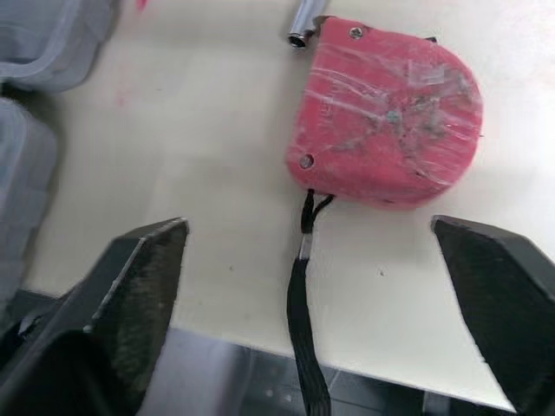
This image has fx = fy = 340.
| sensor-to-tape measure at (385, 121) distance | 10.7 cm |
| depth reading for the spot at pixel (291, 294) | 11.6 cm |
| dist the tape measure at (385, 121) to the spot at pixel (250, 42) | 6.5 cm |
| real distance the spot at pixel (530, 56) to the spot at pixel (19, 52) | 19.4 cm |
